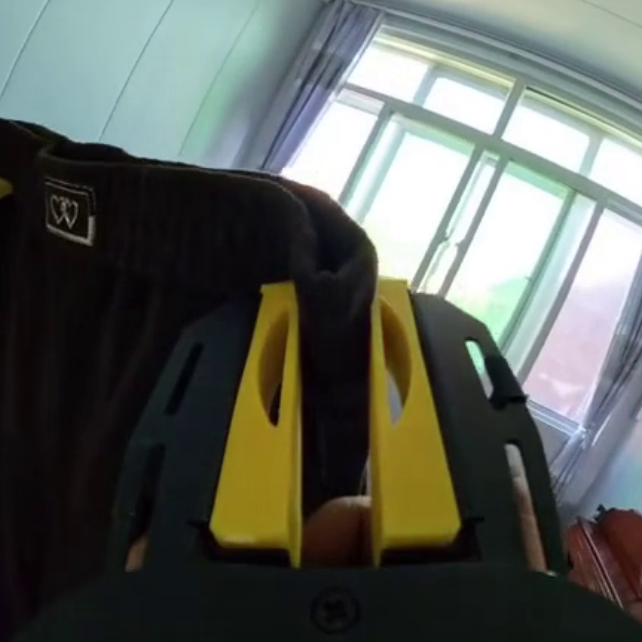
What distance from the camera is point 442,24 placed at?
2.805m

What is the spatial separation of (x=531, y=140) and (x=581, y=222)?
29.30 inches

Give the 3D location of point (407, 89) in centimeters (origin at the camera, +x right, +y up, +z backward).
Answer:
(70.5, 188.3, -305.0)

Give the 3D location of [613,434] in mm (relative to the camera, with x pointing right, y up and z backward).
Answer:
(2029, -817, -2435)

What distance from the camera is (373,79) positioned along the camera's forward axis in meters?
3.115

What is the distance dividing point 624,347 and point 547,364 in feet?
1.889

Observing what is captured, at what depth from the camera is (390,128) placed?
122.35 inches

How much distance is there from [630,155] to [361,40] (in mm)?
2359

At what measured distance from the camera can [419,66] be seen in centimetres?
301.9

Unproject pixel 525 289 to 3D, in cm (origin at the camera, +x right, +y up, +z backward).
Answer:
(148.9, 22.5, -281.8)

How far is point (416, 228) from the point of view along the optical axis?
307.3 centimetres

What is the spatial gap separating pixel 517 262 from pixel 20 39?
10.700ft

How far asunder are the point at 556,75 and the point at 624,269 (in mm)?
1611

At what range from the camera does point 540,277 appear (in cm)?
278.1

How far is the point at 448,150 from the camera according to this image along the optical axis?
9.823ft

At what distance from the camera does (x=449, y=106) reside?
298.1 cm

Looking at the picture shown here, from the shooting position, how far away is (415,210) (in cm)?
307.6

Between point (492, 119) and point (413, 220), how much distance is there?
3.433 ft
